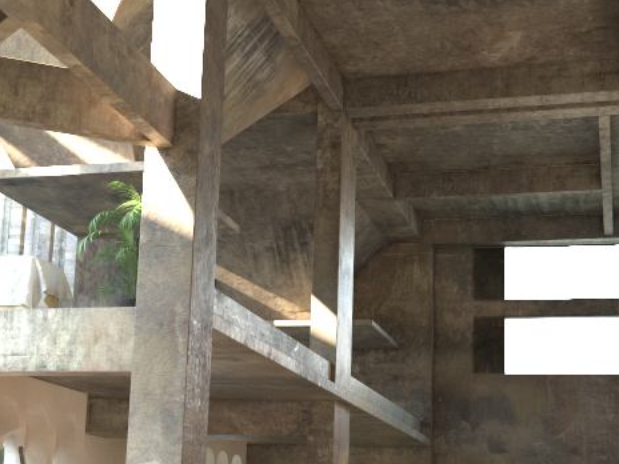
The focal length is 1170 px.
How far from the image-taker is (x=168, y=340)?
12.0m

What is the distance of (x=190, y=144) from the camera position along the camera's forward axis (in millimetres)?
12534

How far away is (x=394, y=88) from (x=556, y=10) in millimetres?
3405

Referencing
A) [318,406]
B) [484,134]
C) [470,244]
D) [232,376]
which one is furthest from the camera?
[470,244]

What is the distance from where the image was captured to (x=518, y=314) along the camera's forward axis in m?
28.0

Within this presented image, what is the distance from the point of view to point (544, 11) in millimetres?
17615

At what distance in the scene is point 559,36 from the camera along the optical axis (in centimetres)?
1845

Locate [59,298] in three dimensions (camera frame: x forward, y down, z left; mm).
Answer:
(14396, 820, 3105)

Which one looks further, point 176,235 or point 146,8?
point 146,8

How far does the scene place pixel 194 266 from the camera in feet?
40.1

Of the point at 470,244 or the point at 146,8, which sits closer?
the point at 146,8

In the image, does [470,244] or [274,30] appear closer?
[274,30]

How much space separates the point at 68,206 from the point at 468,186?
10678 mm

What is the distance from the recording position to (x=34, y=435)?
58.9 feet

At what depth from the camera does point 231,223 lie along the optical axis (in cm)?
1759

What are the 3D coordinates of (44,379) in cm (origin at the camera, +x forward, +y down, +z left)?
(1762, 225, 404)

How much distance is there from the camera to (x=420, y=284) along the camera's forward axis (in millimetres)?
28486

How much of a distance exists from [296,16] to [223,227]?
327 cm

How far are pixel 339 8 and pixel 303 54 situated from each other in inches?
34.2

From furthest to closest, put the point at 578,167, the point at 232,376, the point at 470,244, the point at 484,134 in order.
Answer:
the point at 470,244 > the point at 578,167 > the point at 484,134 > the point at 232,376

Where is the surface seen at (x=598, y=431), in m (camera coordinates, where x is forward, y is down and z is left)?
(26.91, 4.57, -6.59)

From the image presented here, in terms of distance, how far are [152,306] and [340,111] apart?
8754mm

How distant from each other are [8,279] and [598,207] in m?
17.0
